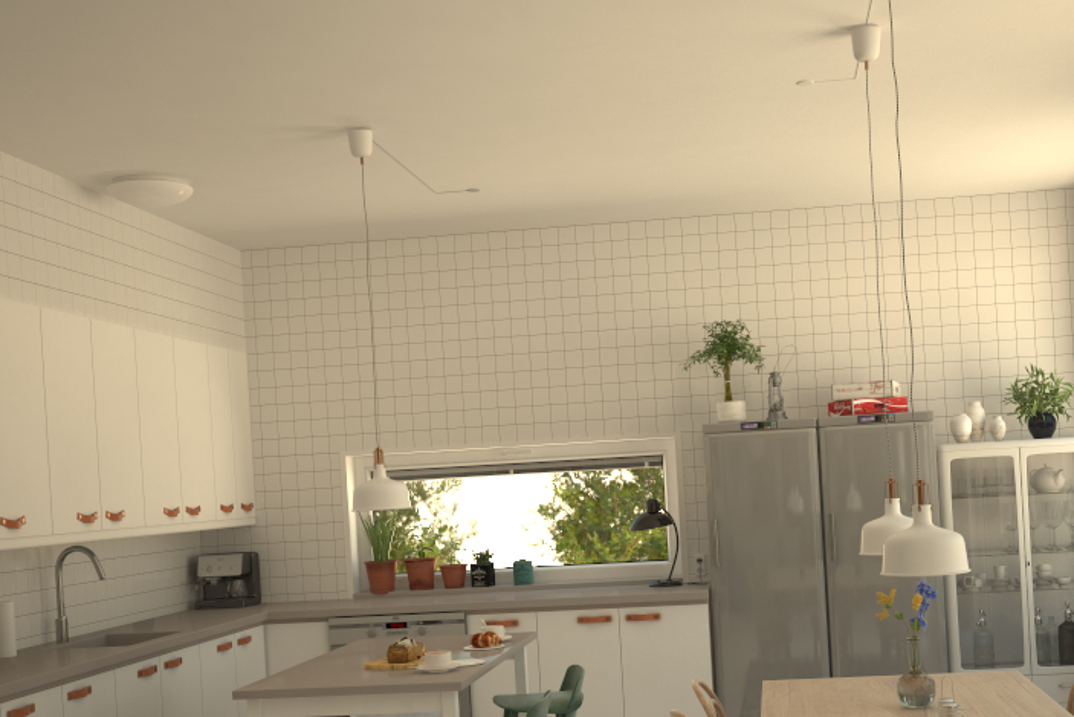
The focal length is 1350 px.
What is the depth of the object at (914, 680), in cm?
415.3
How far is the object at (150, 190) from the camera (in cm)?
584.2
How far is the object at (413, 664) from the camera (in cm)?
504.8
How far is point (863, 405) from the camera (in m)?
6.906
